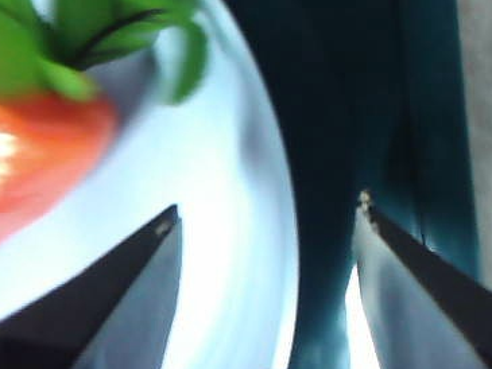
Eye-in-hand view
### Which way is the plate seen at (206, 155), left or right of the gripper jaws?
Looks like left.

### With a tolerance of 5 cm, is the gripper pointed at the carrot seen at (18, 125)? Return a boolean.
false

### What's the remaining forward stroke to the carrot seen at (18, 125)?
I'd say 1.0 in.

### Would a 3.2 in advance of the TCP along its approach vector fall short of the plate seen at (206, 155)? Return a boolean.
false

